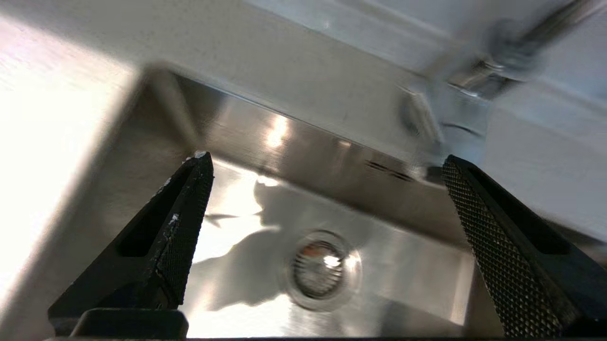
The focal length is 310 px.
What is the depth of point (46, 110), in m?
0.25
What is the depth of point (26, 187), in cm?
23.6
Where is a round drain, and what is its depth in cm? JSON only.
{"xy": [323, 263], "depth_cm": 47.3}
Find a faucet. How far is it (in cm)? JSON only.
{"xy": [449, 101], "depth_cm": 21.8}
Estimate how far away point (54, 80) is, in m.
0.26
